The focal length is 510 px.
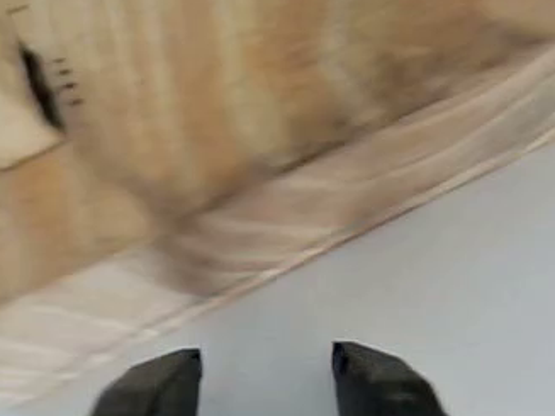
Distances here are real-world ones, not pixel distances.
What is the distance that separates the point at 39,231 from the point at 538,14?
4.52 inches

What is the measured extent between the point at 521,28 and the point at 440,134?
0.095 feet

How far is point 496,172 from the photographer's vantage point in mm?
119

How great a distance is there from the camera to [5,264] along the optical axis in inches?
4.16

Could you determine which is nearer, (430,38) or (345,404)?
(345,404)

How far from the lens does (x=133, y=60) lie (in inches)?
5.35

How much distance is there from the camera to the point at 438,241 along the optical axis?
11.2 cm

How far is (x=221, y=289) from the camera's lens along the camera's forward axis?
0.12 meters

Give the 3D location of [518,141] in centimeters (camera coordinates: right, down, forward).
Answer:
(5.5, -1.4, 12.1)

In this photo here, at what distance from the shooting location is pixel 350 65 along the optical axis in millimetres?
122

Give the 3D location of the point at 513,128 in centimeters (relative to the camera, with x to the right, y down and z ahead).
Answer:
(5.2, -1.7, 11.8)

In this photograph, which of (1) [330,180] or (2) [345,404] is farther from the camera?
(1) [330,180]

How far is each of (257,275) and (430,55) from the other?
61 millimetres

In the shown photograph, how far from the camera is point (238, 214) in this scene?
104 mm

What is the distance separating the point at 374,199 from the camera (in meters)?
0.12

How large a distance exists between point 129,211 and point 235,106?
0.03 m

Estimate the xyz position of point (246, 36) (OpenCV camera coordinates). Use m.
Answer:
(-0.007, -0.040, 0.134)

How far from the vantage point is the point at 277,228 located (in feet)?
0.36

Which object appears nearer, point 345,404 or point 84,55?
point 345,404

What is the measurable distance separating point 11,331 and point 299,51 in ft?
0.29

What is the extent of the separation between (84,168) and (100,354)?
0.04 meters
